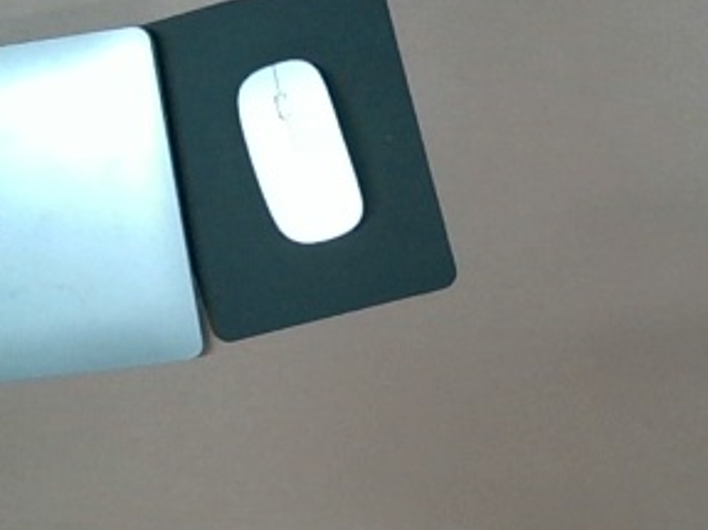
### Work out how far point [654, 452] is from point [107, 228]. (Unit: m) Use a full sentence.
The actual distance between point [654, 452] and point [107, 228] is close to 0.381 meters.

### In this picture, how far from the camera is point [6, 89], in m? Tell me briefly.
Point [6, 89] appears at a camera distance of 0.613 meters.

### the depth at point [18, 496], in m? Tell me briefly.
The camera is separated from point [18, 496] by 0.669 meters.

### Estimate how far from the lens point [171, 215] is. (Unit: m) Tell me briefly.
Judging by eye, point [171, 215] is 0.614 meters from the camera.

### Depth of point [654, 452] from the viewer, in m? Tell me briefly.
The camera's distance to point [654, 452] comes out to 0.613 meters.

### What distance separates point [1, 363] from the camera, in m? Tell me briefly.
The range from the camera to point [1, 363] is 0.644 meters.

